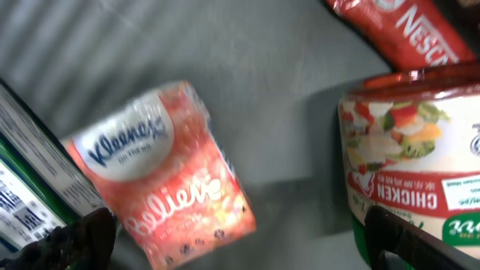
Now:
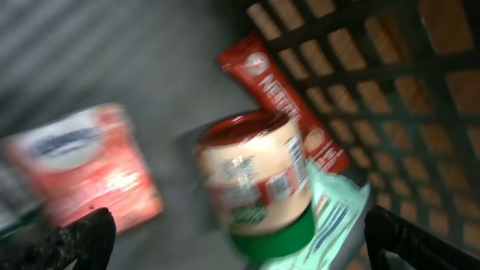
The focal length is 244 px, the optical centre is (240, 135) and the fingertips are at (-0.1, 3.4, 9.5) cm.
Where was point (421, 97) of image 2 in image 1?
out of view
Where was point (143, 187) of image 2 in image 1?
[228, 198]
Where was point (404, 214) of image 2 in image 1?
out of view
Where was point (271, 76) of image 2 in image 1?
[414, 9]
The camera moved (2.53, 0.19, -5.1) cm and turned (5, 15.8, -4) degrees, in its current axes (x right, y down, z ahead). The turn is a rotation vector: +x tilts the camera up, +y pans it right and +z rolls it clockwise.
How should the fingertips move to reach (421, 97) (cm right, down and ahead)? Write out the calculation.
In image 1: out of view, so can't triangulate
Depth: about 12.3 cm
Right of the camera = (x - centre x) * depth / focal length = (421 - 240) * 12.3 / 244 = 9.1 cm
Down from the camera = (y - centre y) * depth / focal length = (97 - 135) * 12.3 / 244 = -1.9 cm
Offset = (right, down, depth) - fingertips = (9.1, -1.9, 12.3) - (-0.1, 3.4, 9.5) = (9.2, -5.3, 2.8) cm
Would closing now pinch that exact spot? no
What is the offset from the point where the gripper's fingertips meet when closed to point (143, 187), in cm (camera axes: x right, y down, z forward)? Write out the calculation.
In image 1: (228, 198)
Lens distortion: small
Corrected for the turn = (228, 198) rotated by (-5, -15.8, 4) degrees = (151, 222)
Shift in y = 222 - 187 = 35 px
Pixels from centre = 222 - 135 = 87 px
Depth = (focal length * move down - pixels from centre * move ahead) / shift = (244 * 0.19 - 87 * (-5.1)) / 35 = (46.36 - (-443.7)) / 35 = 490.06 / 35 = 14.0 cm
Right of the camera = (x - centre x) * depth / focal length = (143 - 240) * 14.0 / 244 = -5.6 cm
Down from the camera = (y - centre y) * depth / focal length = (187 - 135) * 14.0 / 244 = 3.0 cm
Offset = (right, down, depth) - fingertips = (-5.6, 3.0, 14.0) - (-0.1, 3.4, 9.5) = (-5.5, -0.4, 4.5) cm
Would closing now pinch that exact spot? no
